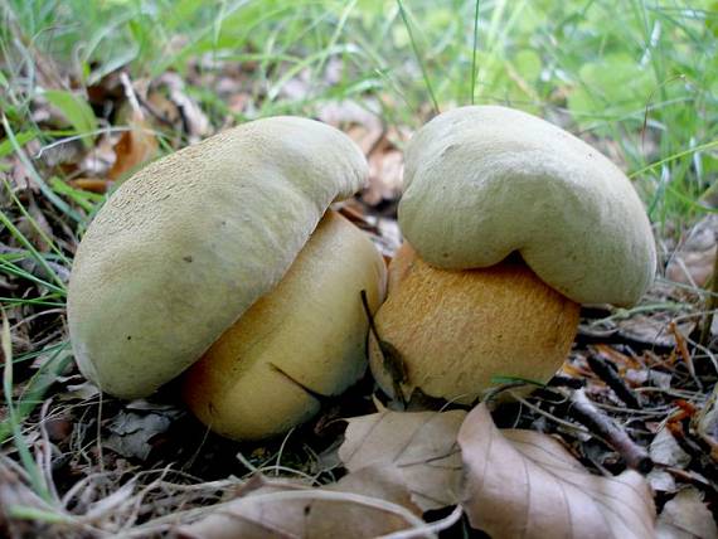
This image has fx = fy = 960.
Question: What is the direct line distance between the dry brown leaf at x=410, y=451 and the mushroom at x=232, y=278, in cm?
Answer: 6.6

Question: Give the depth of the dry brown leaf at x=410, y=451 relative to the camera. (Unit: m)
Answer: 0.254

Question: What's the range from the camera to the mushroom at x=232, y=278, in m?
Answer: 0.242

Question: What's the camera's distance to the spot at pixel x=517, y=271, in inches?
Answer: 10.5

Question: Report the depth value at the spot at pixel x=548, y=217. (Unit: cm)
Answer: 24.6

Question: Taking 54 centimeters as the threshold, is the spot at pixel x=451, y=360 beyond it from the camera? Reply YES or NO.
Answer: NO

